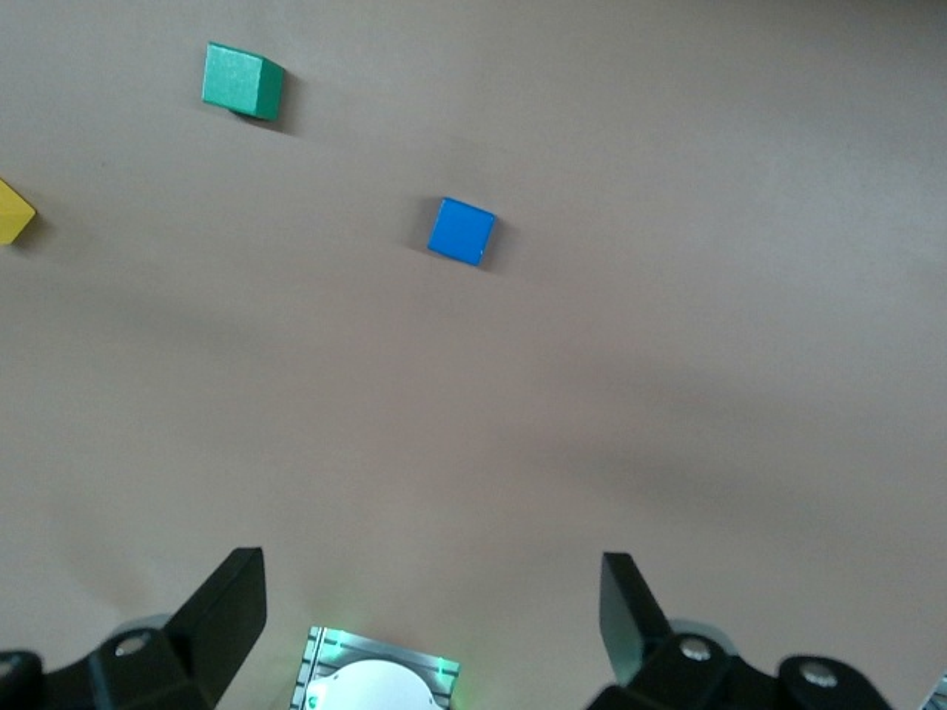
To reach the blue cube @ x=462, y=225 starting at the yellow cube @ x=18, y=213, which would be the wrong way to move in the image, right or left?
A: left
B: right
A: left
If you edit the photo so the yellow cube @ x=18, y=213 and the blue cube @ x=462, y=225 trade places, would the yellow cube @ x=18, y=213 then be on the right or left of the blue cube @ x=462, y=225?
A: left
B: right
B: right
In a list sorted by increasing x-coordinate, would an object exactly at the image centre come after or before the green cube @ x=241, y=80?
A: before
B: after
B: after
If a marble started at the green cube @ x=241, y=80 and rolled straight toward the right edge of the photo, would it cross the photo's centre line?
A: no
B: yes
B: yes
